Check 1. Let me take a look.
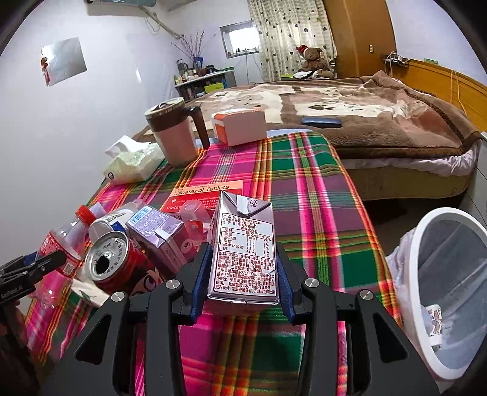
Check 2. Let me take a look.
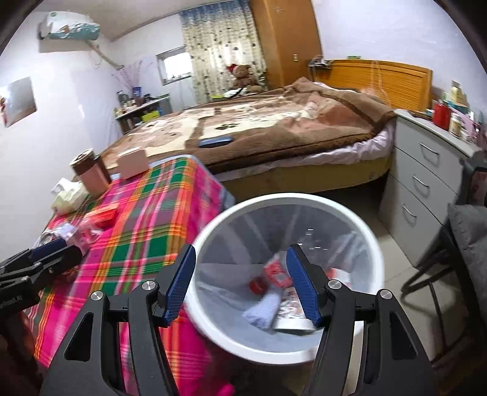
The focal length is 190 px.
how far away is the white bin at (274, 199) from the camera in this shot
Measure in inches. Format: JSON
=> {"value_in": 11.4}
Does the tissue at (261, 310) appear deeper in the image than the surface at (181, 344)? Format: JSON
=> {"value": true}
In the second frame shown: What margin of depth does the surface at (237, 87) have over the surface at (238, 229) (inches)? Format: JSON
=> {"value_in": 75.3}
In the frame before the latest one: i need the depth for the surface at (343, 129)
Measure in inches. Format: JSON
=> {"value_in": 19.3}
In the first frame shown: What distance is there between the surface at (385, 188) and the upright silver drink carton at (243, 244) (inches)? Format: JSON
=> {"value_in": 24.6}
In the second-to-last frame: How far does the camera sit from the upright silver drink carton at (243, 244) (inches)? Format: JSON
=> {"value_in": 3.9}
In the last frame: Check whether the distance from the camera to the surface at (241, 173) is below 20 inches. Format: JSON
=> {"value": false}
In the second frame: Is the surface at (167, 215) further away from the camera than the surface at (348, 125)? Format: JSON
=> {"value": false}
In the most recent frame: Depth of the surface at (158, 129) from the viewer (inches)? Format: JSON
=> {"value_in": 48.6}
